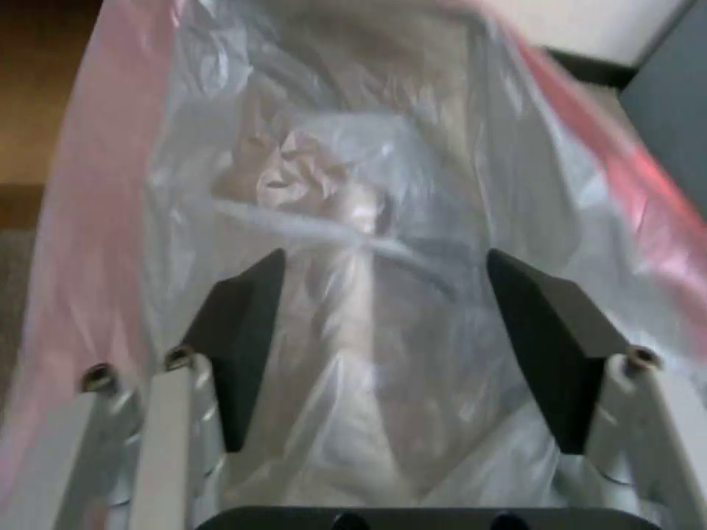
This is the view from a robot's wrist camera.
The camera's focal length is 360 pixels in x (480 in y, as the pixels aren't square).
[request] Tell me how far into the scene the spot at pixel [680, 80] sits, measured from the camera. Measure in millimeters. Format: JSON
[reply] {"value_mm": 817}
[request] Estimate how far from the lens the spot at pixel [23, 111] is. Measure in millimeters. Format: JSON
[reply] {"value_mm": 329}
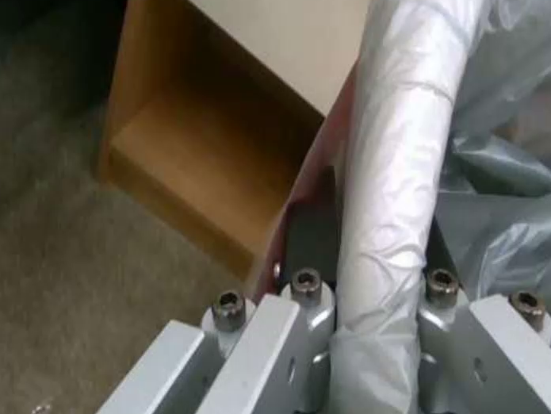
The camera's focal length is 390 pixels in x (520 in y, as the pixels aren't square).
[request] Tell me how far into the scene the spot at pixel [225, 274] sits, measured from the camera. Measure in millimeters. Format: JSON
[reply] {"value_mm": 587}
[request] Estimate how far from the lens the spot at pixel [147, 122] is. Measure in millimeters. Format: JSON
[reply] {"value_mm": 588}
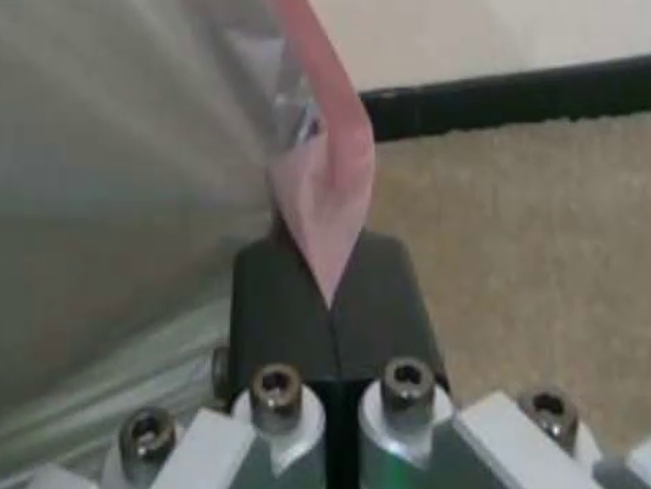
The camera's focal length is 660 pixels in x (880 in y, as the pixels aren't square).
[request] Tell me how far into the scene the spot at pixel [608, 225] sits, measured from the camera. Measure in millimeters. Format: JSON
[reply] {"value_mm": 665}
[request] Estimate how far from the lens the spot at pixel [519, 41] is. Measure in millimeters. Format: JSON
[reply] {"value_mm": 726}
